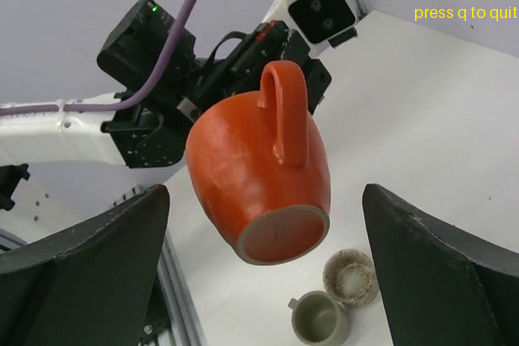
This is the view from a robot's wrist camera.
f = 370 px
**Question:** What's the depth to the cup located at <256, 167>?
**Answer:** It's 134 millimeters away.

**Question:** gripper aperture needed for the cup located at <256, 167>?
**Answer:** I'd estimate 57 millimeters.

